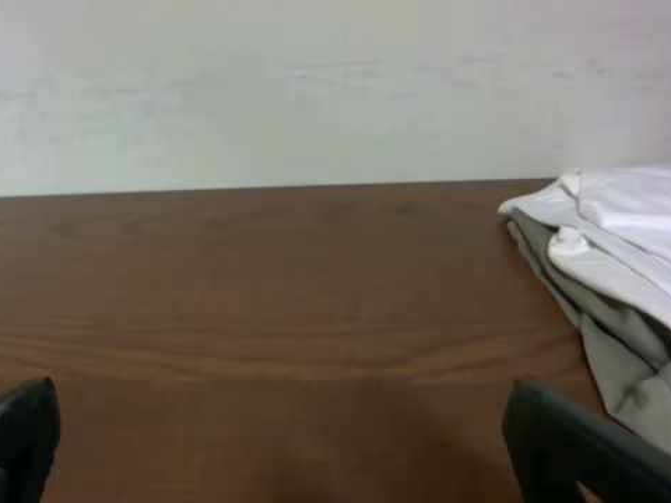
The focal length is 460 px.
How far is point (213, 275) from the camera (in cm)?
44.3
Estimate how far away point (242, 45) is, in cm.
52.7
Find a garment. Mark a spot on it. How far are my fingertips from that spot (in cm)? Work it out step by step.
Where the fingertips would meet: at (278, 416), depth ~ 9.5 cm
Garment: at (654, 384), depth ~ 25.9 cm
Ahead = object depth - fingertip depth = 25.9 - 9.5 = 16.4 cm
Right of the fingertips ~ 21.7 cm
Down from the fingertips ~ 4.4 cm
Straight-line distance = sqrt(ahead**2 + right**2 + down**2) = sqrt(16.4**2 + 21.7**2 + 4.4**2) = 27.6 cm
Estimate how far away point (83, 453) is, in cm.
28.1
